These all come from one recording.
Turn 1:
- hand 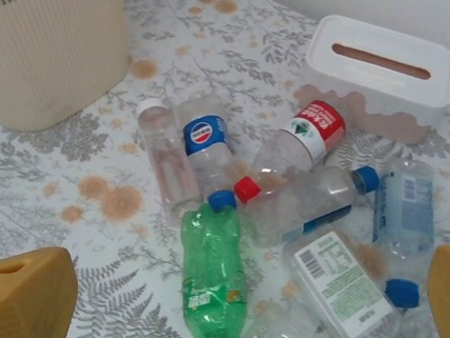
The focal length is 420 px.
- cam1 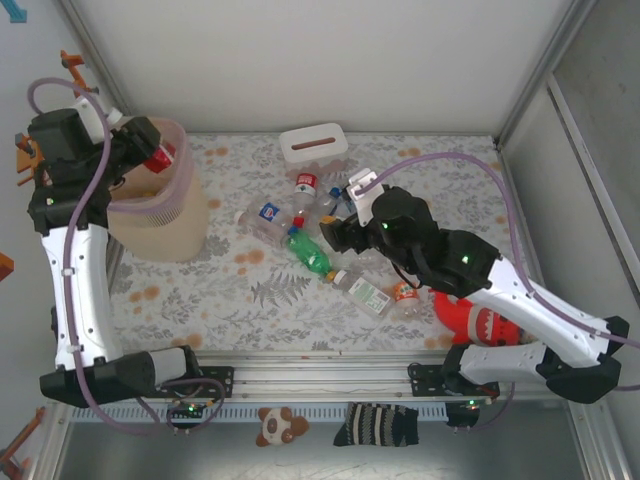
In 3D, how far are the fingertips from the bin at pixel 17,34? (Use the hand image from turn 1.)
About 429 mm from the bin at pixel 17,34.
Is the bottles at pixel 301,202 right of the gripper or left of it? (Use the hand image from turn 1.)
Confirmed: right.
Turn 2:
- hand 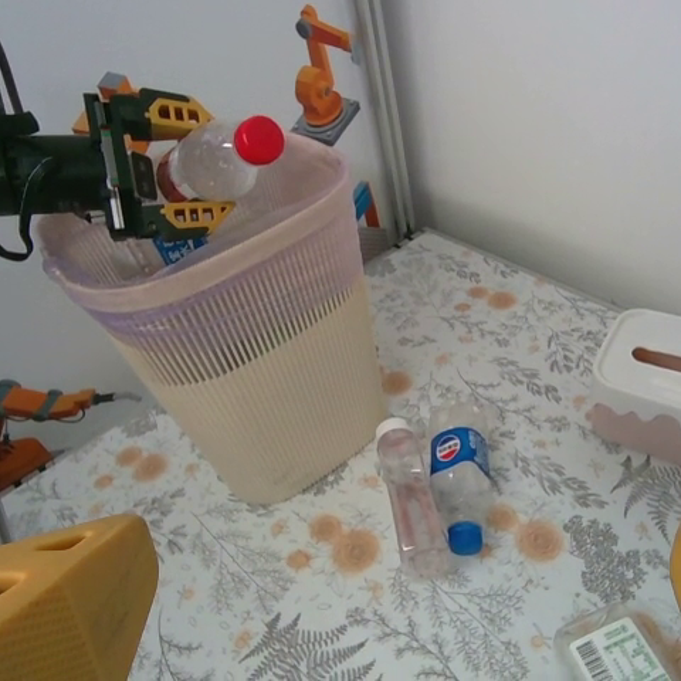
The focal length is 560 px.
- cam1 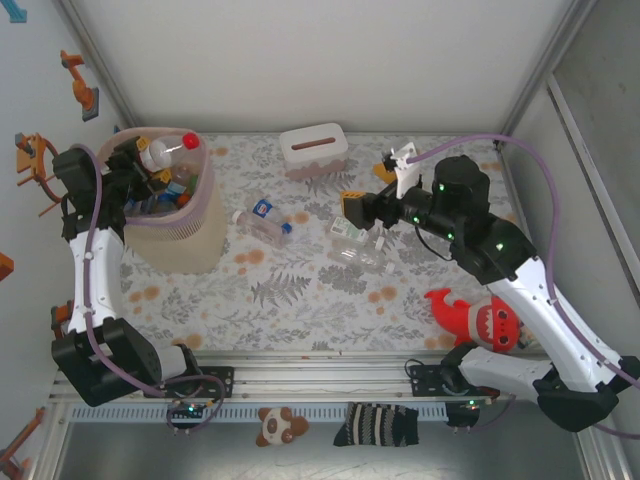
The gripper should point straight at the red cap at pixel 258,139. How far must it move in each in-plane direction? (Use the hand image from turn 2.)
103 mm left and 27 mm up to line up with the red cap at pixel 258,139.
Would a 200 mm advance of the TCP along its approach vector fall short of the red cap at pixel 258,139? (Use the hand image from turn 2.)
yes
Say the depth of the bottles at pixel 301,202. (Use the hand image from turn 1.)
The camera is 449 mm from the bottles at pixel 301,202.
